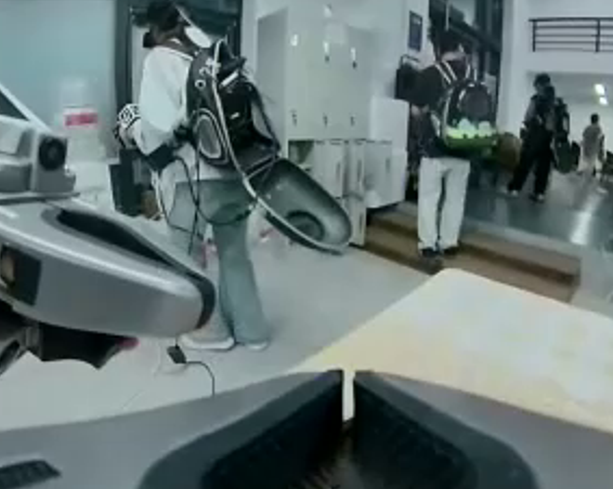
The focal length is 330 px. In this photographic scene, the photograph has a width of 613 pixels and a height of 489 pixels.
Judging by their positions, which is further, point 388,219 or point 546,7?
point 546,7

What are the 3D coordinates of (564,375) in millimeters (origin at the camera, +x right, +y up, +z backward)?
(302, -167, -312)

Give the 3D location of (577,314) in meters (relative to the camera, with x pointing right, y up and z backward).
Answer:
(0.422, -0.123, -0.412)

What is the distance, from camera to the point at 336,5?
2.49m

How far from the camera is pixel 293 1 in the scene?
2.25 metres

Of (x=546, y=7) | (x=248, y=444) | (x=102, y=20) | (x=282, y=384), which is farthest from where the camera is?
(x=546, y=7)

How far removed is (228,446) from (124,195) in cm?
265.8

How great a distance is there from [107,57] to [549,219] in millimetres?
3810

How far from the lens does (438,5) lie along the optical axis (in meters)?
3.32

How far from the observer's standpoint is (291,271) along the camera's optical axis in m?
2.35

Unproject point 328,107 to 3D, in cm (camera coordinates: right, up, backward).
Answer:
(14.7, 103.7, -232.5)

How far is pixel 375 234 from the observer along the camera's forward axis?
8.944 ft

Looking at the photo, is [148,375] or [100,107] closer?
[148,375]

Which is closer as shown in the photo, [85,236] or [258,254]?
[85,236]

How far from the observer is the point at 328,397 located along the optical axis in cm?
10.1

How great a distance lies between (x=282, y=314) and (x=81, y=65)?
220.7 cm

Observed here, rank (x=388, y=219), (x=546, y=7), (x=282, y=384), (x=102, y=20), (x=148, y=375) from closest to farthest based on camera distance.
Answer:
(x=282, y=384), (x=148, y=375), (x=102, y=20), (x=388, y=219), (x=546, y=7)

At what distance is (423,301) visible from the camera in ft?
1.63

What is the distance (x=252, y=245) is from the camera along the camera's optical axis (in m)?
2.53

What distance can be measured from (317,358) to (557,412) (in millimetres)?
279

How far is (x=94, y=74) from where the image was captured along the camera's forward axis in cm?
199.4

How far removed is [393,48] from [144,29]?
2413 mm

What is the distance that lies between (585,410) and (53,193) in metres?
0.49
